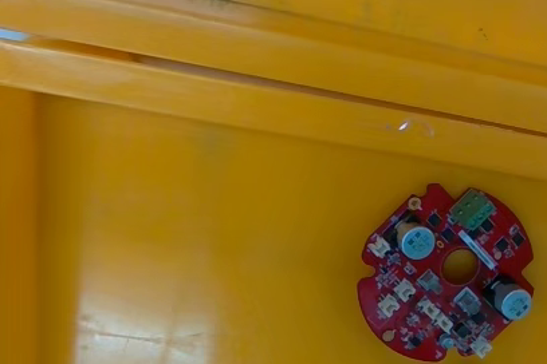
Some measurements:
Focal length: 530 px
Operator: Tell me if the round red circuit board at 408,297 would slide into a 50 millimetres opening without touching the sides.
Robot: no
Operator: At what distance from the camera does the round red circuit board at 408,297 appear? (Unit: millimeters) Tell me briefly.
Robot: 260 millimetres, roughly.
